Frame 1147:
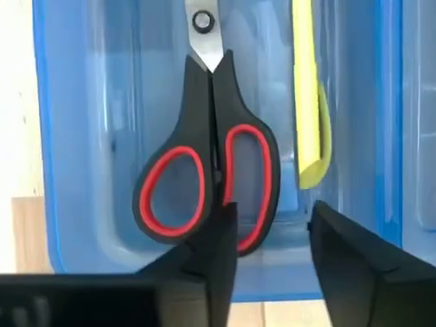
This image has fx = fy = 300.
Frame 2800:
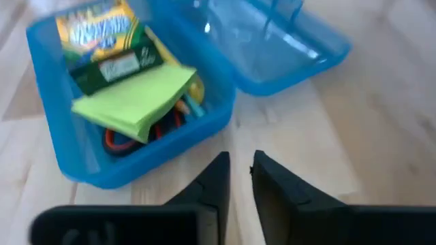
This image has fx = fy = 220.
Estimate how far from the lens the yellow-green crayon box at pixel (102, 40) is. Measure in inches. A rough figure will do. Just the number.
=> 8
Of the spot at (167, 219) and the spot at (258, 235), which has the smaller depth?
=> spot at (167, 219)
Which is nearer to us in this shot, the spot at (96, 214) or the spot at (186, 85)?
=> spot at (96, 214)
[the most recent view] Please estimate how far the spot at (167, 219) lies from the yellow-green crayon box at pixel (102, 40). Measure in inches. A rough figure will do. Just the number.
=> 8
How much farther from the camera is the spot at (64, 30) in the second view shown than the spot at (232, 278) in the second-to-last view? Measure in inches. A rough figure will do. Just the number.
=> 4
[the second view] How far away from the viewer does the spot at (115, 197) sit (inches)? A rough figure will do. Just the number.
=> 7
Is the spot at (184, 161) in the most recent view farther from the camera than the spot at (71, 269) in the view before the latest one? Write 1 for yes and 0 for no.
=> 1
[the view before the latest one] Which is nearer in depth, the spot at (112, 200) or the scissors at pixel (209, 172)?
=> scissors at pixel (209, 172)
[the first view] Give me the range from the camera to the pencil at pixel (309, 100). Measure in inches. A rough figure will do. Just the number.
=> 5
